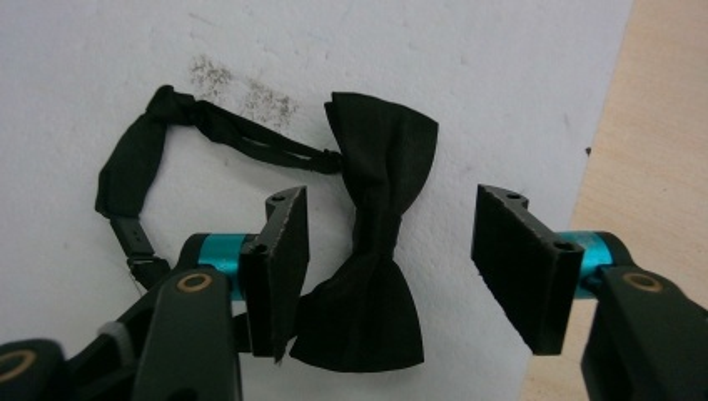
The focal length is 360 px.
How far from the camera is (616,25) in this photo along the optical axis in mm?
178

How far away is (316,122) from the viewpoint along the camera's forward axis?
15.8 cm

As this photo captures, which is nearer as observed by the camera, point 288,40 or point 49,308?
point 49,308

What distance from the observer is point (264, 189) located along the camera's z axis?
150 mm

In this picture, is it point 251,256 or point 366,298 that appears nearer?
point 251,256

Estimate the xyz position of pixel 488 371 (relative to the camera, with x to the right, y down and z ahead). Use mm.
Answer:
(52, 66, 138)

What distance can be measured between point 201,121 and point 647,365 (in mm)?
154

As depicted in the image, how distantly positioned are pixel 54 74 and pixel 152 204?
0.254 feet

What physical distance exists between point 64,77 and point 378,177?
0.479 ft

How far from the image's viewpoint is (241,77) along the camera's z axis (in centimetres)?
16.2

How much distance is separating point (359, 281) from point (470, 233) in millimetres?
52

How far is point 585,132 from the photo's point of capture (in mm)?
163

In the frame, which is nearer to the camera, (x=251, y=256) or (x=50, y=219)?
(x=251, y=256)

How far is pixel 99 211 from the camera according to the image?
0.135m

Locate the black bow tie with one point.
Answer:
[376, 243]

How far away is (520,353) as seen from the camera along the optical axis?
141 millimetres

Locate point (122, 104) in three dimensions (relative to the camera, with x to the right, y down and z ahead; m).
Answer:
(-0.100, -0.041, 0.156)

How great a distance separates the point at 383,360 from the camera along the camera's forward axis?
0.131m
